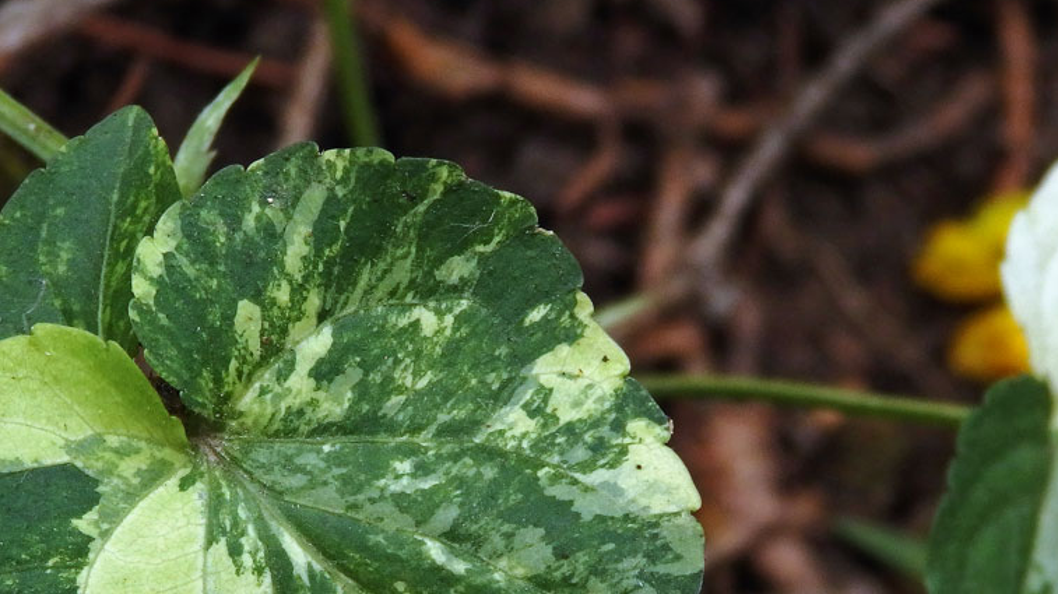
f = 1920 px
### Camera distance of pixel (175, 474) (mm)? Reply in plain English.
Measured from the camera, pixel (175, 474) is 99 mm away.

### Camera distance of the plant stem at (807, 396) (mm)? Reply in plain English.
Measured from the camera, the plant stem at (807, 396) is 122 mm away.

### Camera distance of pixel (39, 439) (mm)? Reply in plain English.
Measured from the camera, pixel (39, 439) is 96 mm away.

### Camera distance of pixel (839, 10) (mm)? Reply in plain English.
Measured from the camera, pixel (839, 10) is 179 mm away.

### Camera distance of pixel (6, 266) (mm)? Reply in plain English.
Measured from the camera, pixel (6, 266) is 98 mm away.

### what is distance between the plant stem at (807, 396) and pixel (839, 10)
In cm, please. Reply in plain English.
The direct distance between the plant stem at (807, 396) and pixel (839, 10) works out to 7.2 cm.

